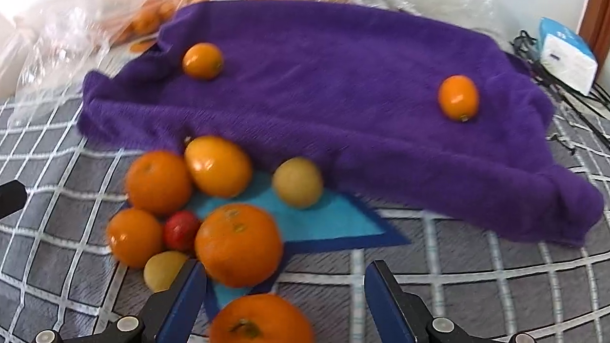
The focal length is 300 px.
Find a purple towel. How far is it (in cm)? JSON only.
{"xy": [328, 99], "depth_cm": 21.7}
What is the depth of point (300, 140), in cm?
15.6
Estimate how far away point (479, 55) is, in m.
0.235
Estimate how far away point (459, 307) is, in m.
0.125
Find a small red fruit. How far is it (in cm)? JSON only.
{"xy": [181, 230], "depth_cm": 14.2}
